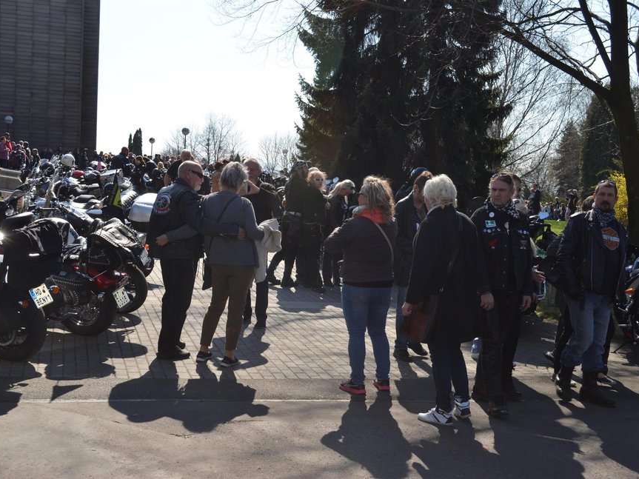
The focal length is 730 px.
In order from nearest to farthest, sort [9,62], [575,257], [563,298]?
[575,257] → [563,298] → [9,62]

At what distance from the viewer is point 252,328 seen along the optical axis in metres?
8.70

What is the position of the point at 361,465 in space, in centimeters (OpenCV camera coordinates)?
(27, 142, 462)

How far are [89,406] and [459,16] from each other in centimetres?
791

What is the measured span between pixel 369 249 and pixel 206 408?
1816 millimetres

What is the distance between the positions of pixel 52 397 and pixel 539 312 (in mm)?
7105

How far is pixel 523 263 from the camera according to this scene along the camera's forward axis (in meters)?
5.97

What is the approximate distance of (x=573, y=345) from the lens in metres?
6.54

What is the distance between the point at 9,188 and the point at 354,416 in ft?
68.3

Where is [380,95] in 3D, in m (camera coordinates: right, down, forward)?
(1.82, -4.28, 21.79)

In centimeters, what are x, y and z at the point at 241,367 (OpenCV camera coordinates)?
(-74, 120, 685)

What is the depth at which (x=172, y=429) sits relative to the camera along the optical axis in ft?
16.6

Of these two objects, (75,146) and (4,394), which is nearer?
(4,394)

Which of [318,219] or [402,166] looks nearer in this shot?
[318,219]

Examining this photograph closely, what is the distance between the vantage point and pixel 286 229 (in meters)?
11.7

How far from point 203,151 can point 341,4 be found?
6121 centimetres

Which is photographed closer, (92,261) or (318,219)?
(92,261)

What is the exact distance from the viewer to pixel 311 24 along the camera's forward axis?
17.2 m

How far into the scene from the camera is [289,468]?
177 inches

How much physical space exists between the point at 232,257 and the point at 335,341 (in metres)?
2.21

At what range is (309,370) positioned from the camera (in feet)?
22.8

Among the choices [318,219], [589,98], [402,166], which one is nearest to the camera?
[318,219]

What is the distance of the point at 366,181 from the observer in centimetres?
636
